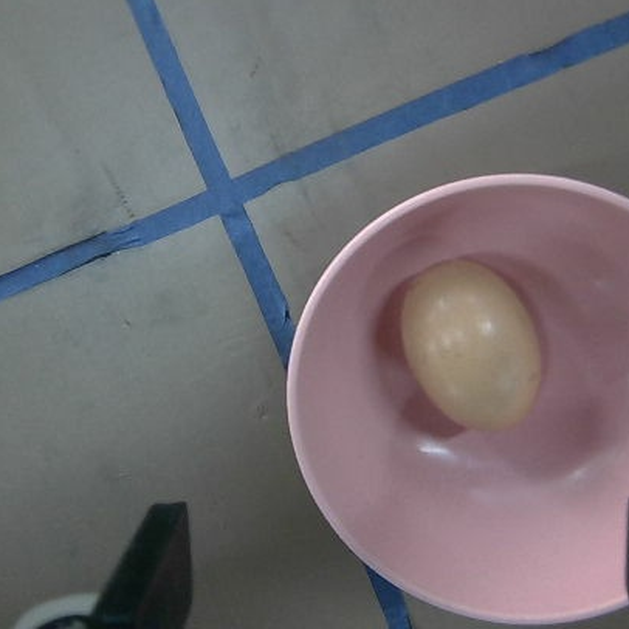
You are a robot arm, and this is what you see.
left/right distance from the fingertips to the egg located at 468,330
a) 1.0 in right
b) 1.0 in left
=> a
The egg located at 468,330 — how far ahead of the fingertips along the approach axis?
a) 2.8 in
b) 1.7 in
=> a
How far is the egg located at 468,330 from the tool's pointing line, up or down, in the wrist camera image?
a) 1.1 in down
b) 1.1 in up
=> b
